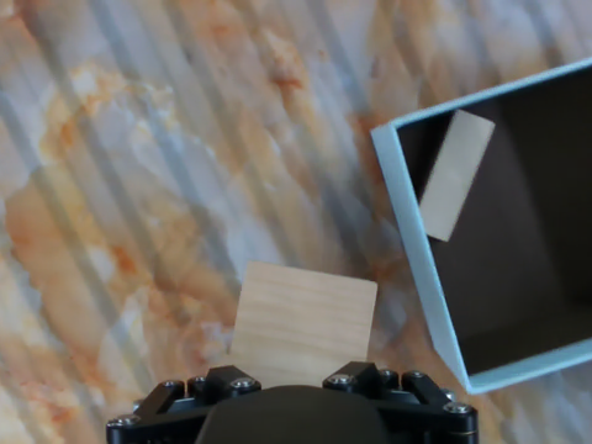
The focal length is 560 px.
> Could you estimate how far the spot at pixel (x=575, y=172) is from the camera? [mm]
345 mm
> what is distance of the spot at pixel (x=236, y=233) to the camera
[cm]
35.0 cm
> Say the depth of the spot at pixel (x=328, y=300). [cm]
20.0 cm
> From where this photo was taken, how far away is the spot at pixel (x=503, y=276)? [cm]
35.0 cm
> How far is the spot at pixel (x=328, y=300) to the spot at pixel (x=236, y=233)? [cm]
15.9 cm
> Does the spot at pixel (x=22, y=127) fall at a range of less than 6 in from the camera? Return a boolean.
False
